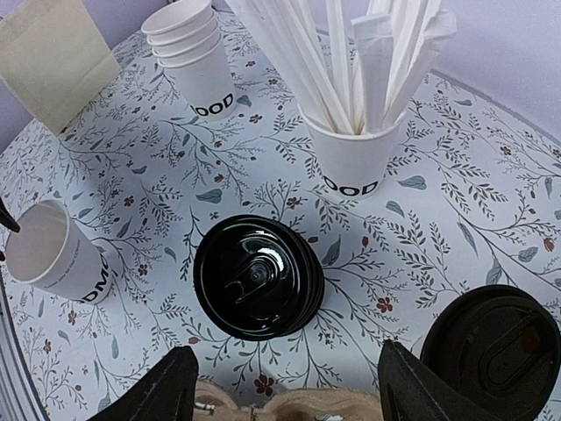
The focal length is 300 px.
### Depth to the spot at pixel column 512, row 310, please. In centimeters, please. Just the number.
11.4

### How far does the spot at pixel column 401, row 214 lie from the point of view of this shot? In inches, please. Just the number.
11.1

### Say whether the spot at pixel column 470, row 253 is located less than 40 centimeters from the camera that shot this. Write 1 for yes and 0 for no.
1

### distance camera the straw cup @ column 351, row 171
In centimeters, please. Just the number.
24.5

